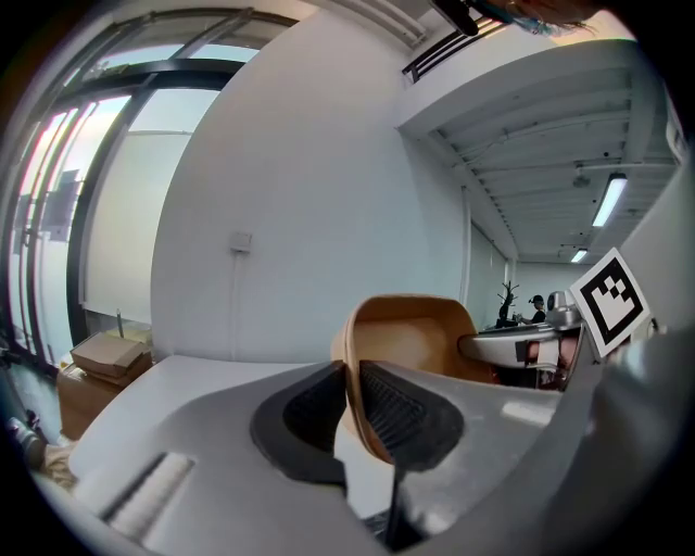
What distance is the container near (404, 351) from the camera at? Tell me briefly.
The container near (404, 351) lies at roughly 6 inches from the camera.

Please report the distance between the lens and the surface at (459, 175). Tell me briefly.
The range from the camera to the surface at (459, 175) is 54 inches.

how far away is the surface at (299, 278) from the camera in this shot
Tell me briefly.
From the viewpoint of this photo, the surface at (299, 278) is 28 inches away.

